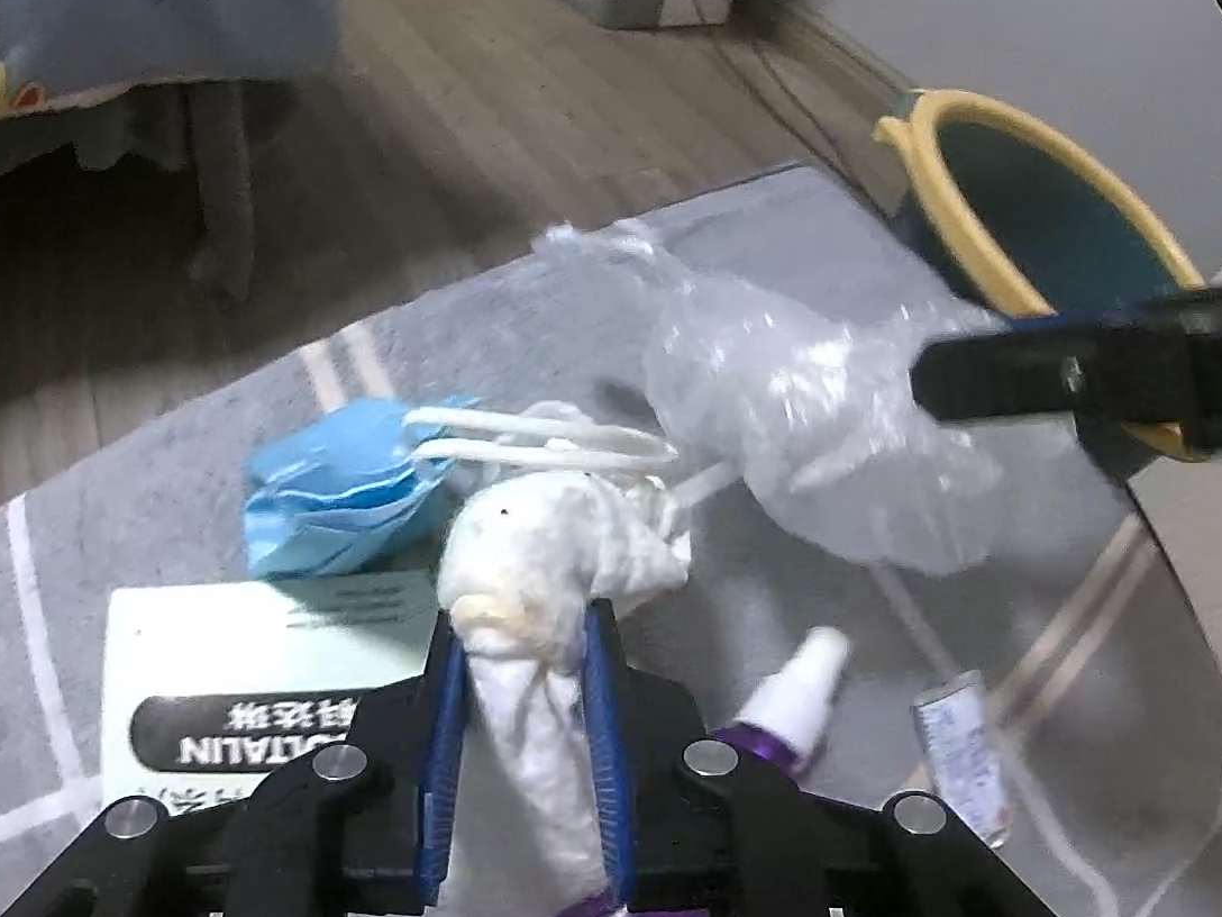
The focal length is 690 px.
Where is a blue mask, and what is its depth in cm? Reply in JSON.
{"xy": [337, 495], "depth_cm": 12.8}
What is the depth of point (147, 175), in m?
0.601
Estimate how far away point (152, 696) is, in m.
0.146
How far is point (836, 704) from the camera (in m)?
0.180
